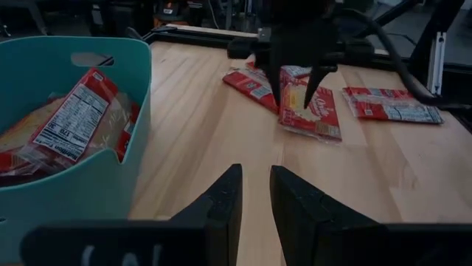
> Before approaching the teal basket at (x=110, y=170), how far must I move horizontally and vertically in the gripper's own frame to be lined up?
Left by 4.4 inches / down by 1.4 inches
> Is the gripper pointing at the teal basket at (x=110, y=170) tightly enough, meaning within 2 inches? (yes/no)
No
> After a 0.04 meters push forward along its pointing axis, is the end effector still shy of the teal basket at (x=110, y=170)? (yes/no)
Yes
